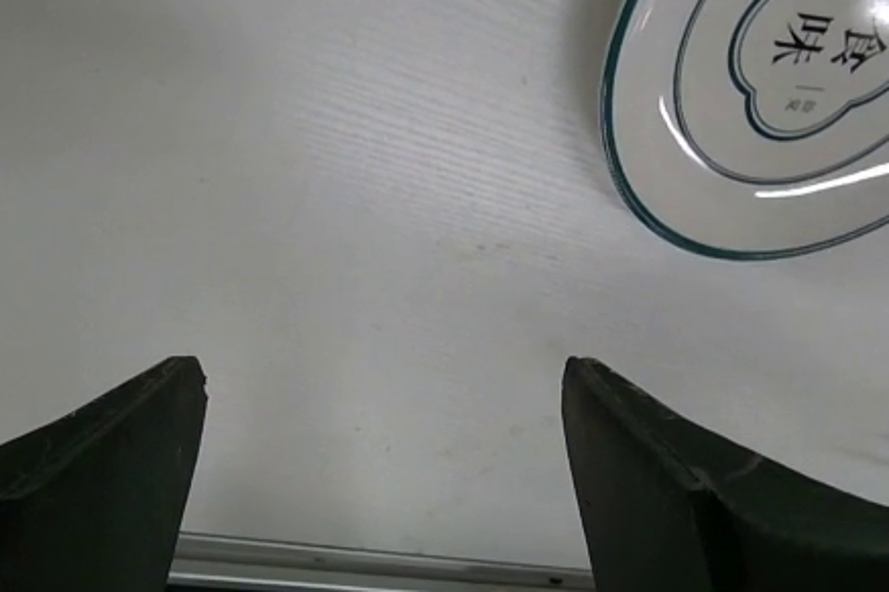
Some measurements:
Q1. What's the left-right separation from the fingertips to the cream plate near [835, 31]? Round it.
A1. Roughly 15 centimetres right for the cream plate.

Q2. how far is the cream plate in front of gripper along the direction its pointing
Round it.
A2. 16 centimetres.

